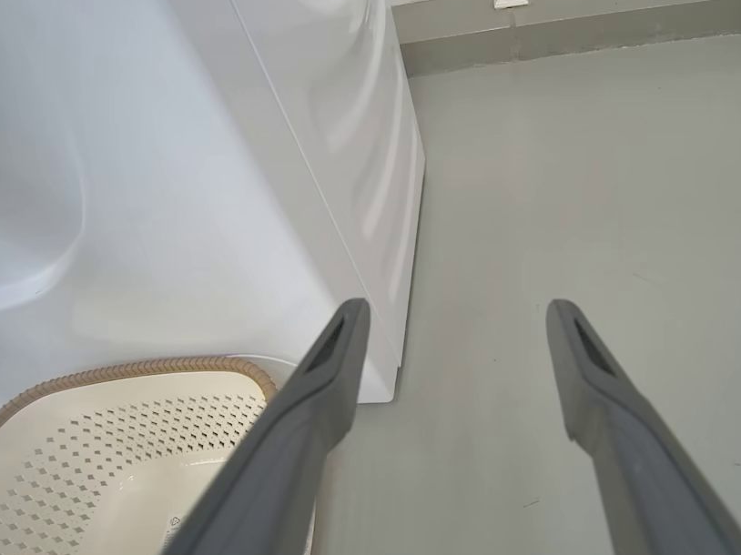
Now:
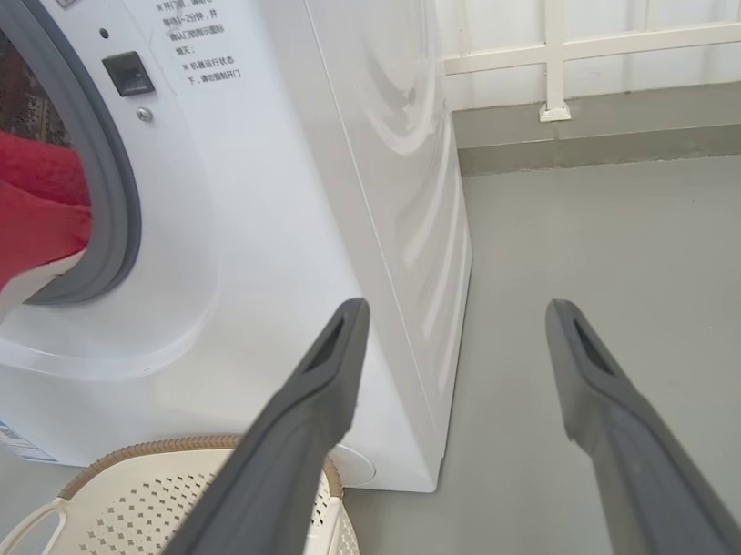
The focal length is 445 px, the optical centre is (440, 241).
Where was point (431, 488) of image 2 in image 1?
[387, 397]
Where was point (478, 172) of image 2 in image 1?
[427, 71]
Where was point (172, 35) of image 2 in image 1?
out of view
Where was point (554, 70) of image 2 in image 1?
out of view
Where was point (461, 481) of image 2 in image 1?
[419, 387]
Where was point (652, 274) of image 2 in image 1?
[615, 166]
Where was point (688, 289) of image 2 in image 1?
[652, 179]
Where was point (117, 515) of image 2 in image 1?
[48, 456]
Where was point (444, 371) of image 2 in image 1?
[396, 277]
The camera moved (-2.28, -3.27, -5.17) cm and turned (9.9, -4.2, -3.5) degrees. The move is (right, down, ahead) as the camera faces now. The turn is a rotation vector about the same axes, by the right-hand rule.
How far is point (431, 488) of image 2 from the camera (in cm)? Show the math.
In image 1: (387, 397)
Lens distortion: small
With the camera's turn undone = (387, 397) rotated by (-9.9, 4.2, 3.5) degrees = (404, 485)
Shift in x = 404 - 431 = -27 px
Pixels from centre = 404 - 440 = -36 px
Depth = (focal length * move right - pixels from centre * move ahead) / shift = (445 * (-2.28) - (-36) * (-5.17)) / (-27) = (-1014.6 - 186.12) / (-27) = -1200.72 / (-27) = 44.5 cm
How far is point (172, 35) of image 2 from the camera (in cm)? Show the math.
In image 1: out of view, so can't triangulate
Depth ≈ 20.2 cm
